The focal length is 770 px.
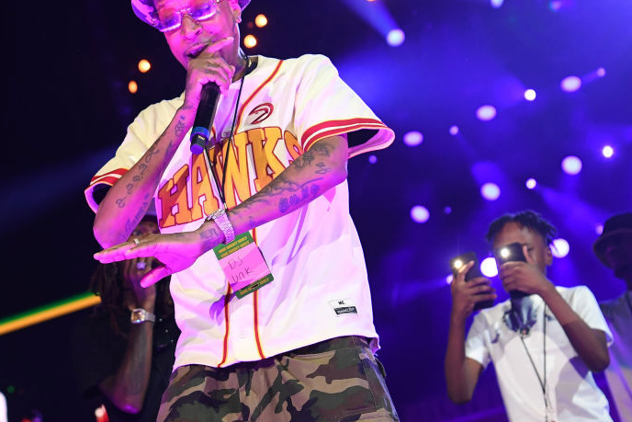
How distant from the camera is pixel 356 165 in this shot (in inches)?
207

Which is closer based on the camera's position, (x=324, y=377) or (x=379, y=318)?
(x=324, y=377)

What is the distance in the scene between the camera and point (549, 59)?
504 centimetres

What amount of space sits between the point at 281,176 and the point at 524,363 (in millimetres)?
2300

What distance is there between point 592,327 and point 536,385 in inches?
14.7

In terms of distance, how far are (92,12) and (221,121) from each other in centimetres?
368

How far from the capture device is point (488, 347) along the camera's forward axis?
370 cm

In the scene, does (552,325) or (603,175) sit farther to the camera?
(603,175)

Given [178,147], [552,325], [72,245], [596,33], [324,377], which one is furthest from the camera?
[72,245]

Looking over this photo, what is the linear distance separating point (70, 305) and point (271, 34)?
269 cm

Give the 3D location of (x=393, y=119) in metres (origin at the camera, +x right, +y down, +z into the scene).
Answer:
(0.52, -0.61, 5.19)

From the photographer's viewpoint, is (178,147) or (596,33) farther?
(596,33)

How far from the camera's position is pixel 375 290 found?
16.9ft

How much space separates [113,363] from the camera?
8.96ft

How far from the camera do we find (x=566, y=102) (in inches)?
200

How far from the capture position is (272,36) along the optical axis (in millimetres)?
5024

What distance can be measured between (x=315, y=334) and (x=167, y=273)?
0.32 meters

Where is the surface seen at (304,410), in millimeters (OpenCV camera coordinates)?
(-22, 384, 1475)

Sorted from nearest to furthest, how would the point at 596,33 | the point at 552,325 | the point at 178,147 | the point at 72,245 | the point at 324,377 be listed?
the point at 324,377, the point at 178,147, the point at 552,325, the point at 596,33, the point at 72,245

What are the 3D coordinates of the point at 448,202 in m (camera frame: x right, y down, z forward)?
(0.89, -0.05, 5.15)

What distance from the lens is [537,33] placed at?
16.4ft

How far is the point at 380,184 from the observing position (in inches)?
205

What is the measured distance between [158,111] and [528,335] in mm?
2277
